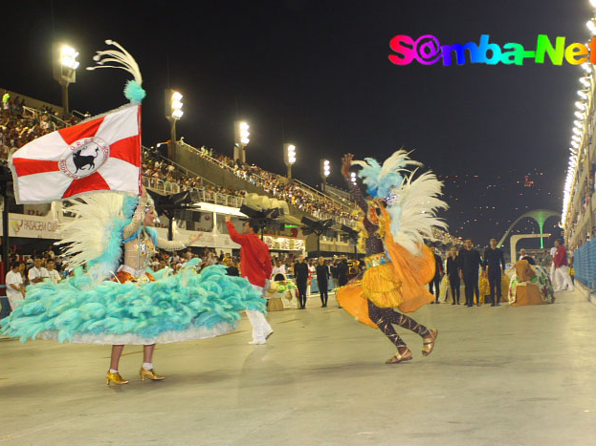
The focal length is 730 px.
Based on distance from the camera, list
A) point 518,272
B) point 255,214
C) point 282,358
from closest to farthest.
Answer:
point 282,358 → point 518,272 → point 255,214

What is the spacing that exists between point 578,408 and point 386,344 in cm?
550

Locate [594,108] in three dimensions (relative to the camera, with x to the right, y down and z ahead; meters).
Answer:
(15.16, -5.87, 37.34)

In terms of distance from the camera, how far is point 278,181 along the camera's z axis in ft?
216

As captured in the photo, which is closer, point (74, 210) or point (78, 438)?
point (78, 438)

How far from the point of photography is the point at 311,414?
5.44m

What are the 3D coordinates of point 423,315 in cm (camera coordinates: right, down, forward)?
(292, 216, 1705)

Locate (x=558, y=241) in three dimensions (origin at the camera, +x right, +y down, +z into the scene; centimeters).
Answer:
(925, 65, 2597)

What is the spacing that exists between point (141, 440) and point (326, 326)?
34.6 ft

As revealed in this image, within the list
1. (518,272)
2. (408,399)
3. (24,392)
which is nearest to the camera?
(408,399)

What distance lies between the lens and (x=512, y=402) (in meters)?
5.53

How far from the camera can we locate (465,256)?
68.5ft

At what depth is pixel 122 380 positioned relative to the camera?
25.2 ft

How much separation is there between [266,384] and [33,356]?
18.7 ft

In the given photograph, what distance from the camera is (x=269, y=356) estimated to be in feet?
32.0

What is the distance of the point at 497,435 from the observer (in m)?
4.48

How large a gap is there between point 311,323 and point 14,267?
7.07m

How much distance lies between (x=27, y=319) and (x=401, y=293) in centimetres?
402

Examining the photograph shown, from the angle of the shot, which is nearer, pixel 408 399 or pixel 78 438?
pixel 78 438

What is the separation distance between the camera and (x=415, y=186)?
8.91 meters

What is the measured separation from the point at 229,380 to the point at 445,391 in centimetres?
241

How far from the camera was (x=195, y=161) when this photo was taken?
50.2m

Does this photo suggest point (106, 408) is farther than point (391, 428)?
Yes
